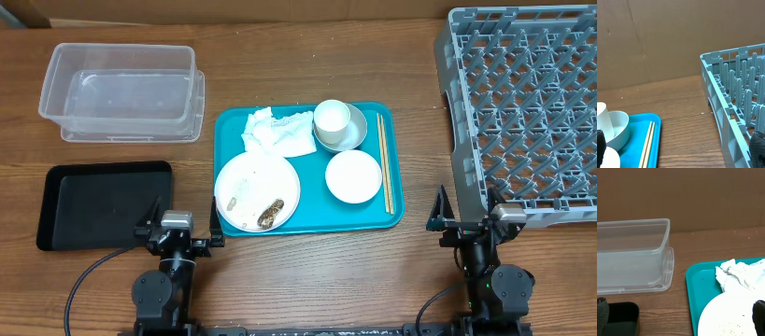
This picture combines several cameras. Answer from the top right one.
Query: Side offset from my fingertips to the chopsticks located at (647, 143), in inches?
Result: 2.6 inches to the left
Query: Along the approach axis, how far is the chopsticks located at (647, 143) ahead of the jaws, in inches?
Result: 7.0 inches
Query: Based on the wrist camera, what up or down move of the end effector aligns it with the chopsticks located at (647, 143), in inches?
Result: 7.4 inches down
